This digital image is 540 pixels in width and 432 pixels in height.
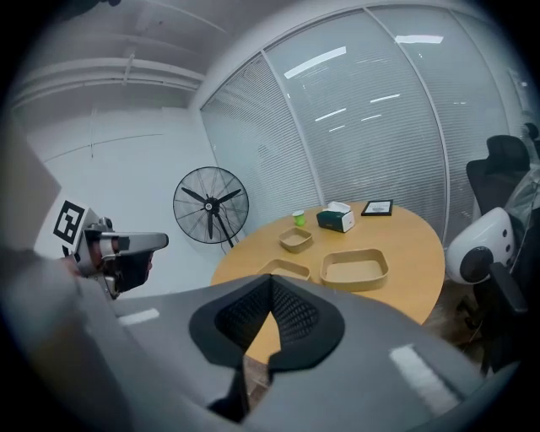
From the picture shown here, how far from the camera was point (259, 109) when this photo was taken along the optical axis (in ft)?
3.352

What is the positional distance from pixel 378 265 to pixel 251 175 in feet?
4.204

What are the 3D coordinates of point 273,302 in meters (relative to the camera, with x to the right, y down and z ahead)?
(0.001, 0.075, 0.093)

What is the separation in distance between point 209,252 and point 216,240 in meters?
0.343

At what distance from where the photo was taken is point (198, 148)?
1.479 m

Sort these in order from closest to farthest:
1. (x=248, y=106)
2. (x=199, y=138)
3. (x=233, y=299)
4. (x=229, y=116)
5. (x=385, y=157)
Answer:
(x=233, y=299) → (x=385, y=157) → (x=248, y=106) → (x=229, y=116) → (x=199, y=138)

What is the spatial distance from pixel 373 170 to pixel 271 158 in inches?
34.32

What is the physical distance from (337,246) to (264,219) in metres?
1.053

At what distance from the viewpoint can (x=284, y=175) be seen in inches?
45.21

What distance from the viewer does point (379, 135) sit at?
67.4 centimetres

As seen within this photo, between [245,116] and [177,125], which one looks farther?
[177,125]

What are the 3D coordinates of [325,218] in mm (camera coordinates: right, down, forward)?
(253, 35, 582)

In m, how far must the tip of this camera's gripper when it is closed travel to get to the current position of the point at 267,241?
0.611

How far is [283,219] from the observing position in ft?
3.225

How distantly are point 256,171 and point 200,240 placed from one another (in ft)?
3.054

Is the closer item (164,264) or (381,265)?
(381,265)

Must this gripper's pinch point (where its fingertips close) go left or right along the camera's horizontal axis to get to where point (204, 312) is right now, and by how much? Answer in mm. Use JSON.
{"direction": "left", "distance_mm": 24}

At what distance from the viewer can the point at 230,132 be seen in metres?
1.264

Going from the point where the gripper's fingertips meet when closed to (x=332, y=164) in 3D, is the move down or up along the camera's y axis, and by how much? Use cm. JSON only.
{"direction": "up", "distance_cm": 42.5}

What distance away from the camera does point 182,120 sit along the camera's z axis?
4.409ft

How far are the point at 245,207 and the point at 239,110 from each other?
3.437ft

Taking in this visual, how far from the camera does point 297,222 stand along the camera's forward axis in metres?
0.756

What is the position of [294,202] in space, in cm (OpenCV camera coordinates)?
(21.3, -9.1, 118.4)

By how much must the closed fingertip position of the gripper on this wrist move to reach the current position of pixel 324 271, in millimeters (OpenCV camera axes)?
(160, 122, 233)

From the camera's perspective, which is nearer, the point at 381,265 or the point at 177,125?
the point at 381,265

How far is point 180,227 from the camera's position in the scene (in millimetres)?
1140

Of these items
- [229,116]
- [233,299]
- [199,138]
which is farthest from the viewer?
[199,138]
